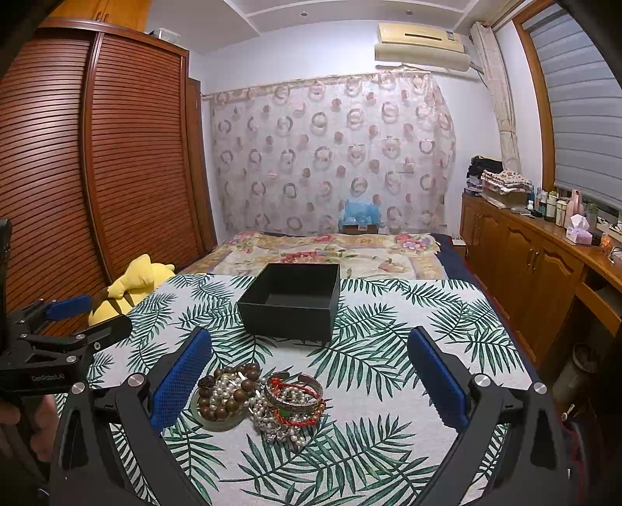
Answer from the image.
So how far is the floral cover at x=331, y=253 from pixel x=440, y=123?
160.5 centimeters
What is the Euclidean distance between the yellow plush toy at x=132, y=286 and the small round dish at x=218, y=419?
68.0 centimeters
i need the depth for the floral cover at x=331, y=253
134.2 centimeters
